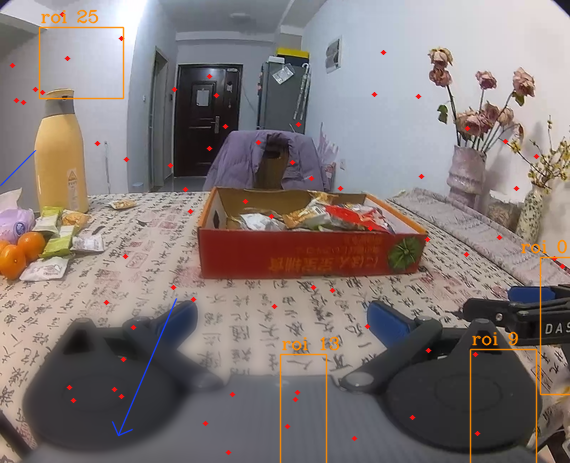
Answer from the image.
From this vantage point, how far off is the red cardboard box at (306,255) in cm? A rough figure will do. 34
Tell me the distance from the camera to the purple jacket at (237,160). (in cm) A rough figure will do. 125
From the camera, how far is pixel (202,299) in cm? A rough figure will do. 30
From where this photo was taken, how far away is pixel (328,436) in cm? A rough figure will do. 4
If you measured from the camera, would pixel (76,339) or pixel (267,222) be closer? pixel (76,339)
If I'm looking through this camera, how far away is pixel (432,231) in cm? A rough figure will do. 60
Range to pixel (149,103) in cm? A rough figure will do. 288
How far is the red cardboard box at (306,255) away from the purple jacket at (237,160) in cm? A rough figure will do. 102
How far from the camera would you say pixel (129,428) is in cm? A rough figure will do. 4
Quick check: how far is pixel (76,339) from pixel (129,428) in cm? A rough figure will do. 5
